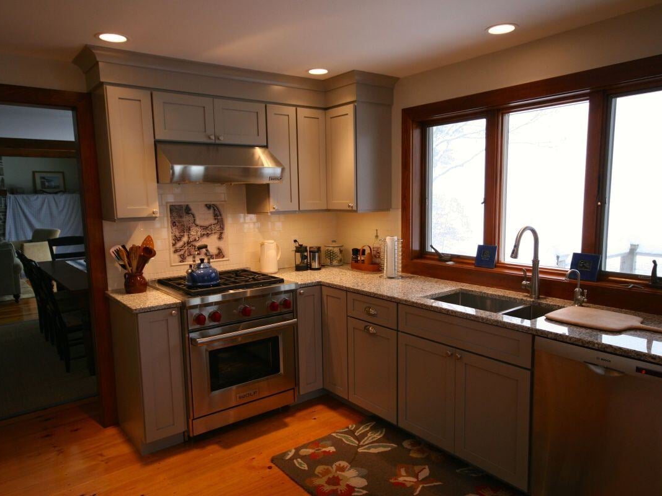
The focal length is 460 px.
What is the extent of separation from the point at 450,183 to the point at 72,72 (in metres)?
2.62

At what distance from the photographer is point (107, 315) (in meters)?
3.11

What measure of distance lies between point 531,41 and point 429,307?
167cm

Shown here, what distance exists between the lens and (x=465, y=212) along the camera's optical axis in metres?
3.30

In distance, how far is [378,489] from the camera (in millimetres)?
2409

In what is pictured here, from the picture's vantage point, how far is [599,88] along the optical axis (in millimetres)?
2455

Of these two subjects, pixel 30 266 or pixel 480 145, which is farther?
pixel 30 266

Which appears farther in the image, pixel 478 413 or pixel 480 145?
pixel 480 145

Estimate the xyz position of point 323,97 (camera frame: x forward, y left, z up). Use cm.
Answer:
(365, 6, 119)

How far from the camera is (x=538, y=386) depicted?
2119 millimetres

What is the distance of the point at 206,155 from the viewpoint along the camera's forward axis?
10.1 ft

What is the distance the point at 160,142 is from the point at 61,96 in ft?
2.07

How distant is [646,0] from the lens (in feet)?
7.01

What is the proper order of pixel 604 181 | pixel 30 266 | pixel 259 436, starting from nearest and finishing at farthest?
pixel 604 181 < pixel 259 436 < pixel 30 266

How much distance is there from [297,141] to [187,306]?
154 cm

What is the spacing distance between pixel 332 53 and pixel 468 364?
2000 millimetres

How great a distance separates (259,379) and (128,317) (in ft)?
3.03

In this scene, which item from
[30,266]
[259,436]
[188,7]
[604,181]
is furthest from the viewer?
[30,266]

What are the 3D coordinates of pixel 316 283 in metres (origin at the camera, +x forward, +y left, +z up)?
(3.31, 0.11, -0.25)

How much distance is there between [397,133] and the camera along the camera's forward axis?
3.60 meters

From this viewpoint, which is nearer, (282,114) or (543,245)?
(543,245)

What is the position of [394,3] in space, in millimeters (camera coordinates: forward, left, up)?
(2116, -289, 1117)

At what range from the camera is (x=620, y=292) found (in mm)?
2381
